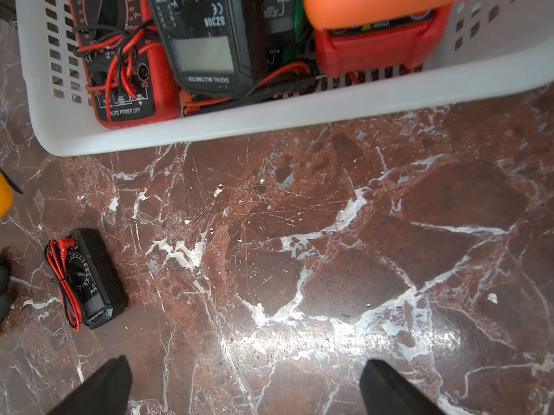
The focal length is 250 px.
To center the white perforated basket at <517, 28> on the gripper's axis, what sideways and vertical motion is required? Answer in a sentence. To center the white perforated basket at <517, 28> on the tool axis, the gripper moves 126 mm right and 112 mm up.
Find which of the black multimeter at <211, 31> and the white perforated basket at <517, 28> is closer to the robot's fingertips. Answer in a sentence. Of the black multimeter at <211, 31> and the white perforated basket, the one with less distance to the fingertips is the black multimeter.
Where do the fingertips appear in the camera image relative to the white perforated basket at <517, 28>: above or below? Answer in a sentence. The fingertips appear below the white perforated basket at <517, 28> in the camera image.
